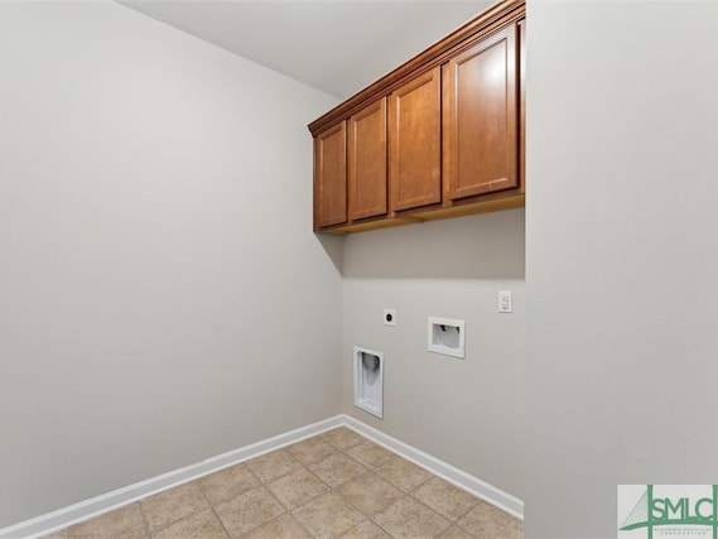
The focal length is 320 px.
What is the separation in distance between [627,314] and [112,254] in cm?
217

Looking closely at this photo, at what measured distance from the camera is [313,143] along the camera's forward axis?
256 cm

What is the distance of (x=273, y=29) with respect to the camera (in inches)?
75.7

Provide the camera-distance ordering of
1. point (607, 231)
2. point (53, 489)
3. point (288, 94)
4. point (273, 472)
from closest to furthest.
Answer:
point (607, 231) → point (53, 489) → point (273, 472) → point (288, 94)

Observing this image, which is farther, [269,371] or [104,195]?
[269,371]

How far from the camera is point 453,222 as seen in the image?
2.05 m

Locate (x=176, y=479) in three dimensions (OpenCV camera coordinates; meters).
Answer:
(-1.10, 1.26, 1.89)

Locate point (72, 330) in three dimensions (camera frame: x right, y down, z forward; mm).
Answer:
(-1476, 312, 1590)

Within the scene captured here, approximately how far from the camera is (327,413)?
8.71ft

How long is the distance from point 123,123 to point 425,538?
2655 mm

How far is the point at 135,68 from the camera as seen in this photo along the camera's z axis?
5.80 ft

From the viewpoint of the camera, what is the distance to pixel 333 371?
2713 millimetres

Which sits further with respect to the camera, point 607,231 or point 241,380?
point 241,380

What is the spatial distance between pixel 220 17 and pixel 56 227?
1.46 metres

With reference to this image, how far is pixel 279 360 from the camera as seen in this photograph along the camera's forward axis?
2.38 metres

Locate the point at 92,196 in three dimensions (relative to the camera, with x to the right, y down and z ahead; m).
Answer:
(-1.41, -0.39, 1.64)

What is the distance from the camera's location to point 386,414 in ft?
7.96

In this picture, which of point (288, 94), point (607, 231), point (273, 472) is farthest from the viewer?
point (288, 94)

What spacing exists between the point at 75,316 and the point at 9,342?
0.26 meters

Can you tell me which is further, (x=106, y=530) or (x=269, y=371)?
(x=269, y=371)

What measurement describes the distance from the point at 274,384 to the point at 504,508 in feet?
5.16

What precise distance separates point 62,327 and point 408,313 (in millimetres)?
1984

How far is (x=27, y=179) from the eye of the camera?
1.47 metres
